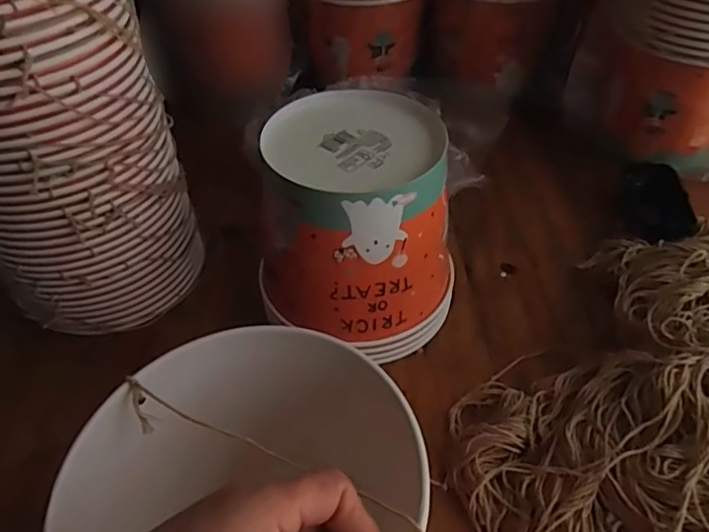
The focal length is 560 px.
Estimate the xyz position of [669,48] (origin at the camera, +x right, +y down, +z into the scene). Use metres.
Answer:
(0.291, -0.201, 0.522)

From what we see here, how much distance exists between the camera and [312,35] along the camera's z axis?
665 millimetres

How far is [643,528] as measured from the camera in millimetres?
321

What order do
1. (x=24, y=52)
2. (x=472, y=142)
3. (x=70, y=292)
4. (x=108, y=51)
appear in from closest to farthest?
(x=24, y=52), (x=108, y=51), (x=70, y=292), (x=472, y=142)

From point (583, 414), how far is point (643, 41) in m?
0.372

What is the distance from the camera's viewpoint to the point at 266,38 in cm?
67.5

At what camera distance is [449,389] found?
43.2cm

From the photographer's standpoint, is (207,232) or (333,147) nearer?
(333,147)

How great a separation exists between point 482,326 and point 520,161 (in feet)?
0.790

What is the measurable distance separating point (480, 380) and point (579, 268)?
0.154m

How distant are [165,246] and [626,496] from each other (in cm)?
37.3

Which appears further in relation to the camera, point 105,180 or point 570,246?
point 570,246

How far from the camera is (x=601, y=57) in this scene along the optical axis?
1.980ft

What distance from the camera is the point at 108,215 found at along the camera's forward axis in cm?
39.8

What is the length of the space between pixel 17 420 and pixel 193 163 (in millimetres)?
315

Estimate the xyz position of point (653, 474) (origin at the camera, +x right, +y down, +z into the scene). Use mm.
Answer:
(173, 121, 327)

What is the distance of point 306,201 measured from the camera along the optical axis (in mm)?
361

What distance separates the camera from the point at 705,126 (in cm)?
57.0

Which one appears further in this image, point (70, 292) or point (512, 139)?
point (512, 139)

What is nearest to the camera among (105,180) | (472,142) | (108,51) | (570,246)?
(108,51)

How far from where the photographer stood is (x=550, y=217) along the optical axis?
56.8 cm

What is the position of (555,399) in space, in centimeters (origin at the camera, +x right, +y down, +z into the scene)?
(14.0, 9.3, 39.2)

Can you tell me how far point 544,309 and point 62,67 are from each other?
393mm
